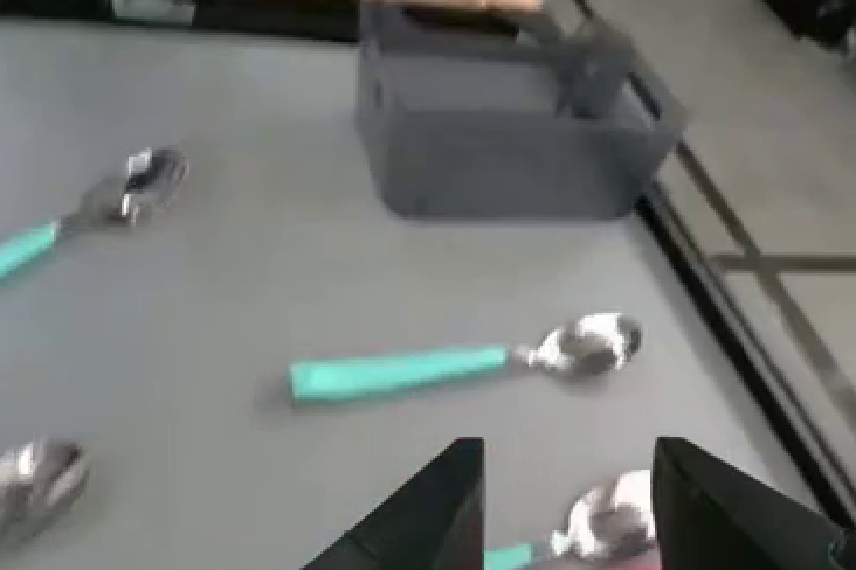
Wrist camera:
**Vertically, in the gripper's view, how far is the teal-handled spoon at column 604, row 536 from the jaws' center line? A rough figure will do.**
15 cm down

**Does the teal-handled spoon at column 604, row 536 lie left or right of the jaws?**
right

